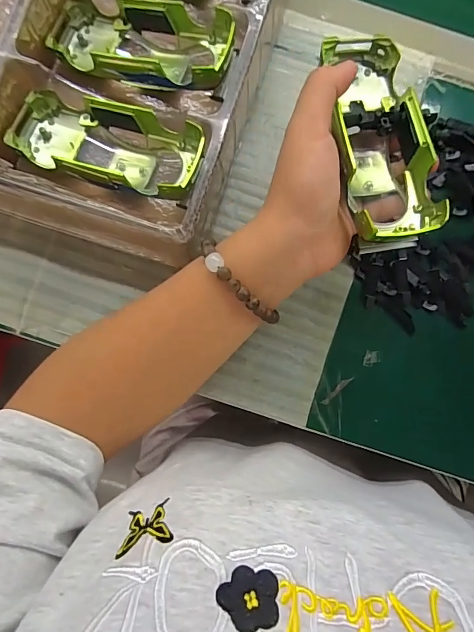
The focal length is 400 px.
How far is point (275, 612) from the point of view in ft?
0.557

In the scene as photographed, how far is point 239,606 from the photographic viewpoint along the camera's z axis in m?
0.166

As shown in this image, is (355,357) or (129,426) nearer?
(129,426)

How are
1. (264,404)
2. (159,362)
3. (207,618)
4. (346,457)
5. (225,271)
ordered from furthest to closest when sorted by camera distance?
(346,457) → (264,404) → (159,362) → (225,271) → (207,618)

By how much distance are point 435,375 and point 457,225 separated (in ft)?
0.387

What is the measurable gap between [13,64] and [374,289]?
0.960 feet

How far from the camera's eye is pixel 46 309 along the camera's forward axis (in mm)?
299

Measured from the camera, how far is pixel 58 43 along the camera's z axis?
0.294 metres

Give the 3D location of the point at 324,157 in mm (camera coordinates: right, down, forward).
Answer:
(46, -84, 211)

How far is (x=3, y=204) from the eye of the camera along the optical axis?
296 millimetres

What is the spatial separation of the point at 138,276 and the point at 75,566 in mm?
189

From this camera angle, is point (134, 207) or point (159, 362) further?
point (134, 207)

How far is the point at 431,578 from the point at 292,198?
0.652 feet

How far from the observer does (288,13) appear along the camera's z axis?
0.321 m

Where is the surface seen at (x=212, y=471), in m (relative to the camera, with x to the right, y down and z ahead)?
(-0.015, 0.096, 0.245)

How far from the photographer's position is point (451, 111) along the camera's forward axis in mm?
320

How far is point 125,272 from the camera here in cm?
30.6

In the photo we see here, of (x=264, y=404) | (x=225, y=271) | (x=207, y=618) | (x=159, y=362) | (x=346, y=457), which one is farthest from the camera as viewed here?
(x=346, y=457)

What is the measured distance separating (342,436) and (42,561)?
204 mm

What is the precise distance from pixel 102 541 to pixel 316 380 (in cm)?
17.5

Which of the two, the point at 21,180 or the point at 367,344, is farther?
the point at 367,344

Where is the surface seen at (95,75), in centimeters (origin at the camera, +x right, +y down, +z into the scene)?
(-10.4, -17.6, 29.7)

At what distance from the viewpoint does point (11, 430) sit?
0.229m
